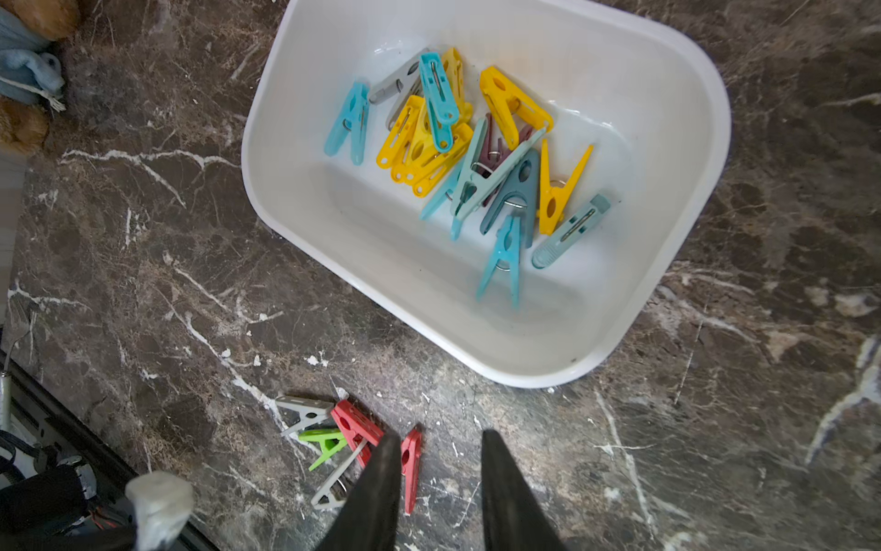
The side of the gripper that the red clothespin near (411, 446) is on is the left.
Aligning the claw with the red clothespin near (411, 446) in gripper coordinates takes 22 millimetres left and 119 millimetres down.
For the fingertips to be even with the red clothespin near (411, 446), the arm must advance 87 millimetres.
